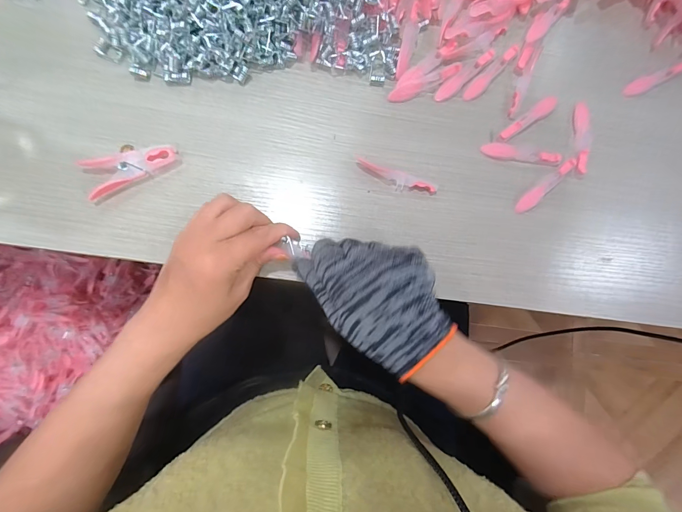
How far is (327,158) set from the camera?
1.059 feet

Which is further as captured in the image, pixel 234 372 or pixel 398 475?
pixel 234 372

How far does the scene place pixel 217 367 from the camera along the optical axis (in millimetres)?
526

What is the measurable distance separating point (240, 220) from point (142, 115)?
0.15 metres

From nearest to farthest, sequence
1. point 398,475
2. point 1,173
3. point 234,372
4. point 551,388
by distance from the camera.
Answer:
point 398,475 < point 1,173 < point 234,372 < point 551,388

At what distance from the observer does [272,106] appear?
1.074ft

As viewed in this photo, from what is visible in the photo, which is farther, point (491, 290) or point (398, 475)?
point (491, 290)

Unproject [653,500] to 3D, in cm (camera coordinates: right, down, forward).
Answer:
(22.5, 17.6, 23.6)

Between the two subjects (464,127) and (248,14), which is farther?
(464,127)

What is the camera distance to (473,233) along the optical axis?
324 mm

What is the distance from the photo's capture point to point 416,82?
13.06 inches

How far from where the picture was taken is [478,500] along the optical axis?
230 mm

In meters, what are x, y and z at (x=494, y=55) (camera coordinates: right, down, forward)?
(0.155, -0.201, 0.339)

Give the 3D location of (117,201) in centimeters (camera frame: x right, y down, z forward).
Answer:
(-19.5, -4.8, 30.8)

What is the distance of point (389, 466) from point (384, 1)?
1.292ft

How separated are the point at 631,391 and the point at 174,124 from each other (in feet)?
4.85

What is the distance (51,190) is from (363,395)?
1.208 ft

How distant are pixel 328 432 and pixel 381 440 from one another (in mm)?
44

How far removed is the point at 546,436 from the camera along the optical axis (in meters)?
0.27

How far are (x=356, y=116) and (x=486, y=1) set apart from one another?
173 millimetres

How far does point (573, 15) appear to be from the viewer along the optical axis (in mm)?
354

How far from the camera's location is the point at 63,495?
0.873ft

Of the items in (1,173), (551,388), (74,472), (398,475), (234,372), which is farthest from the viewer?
(551,388)
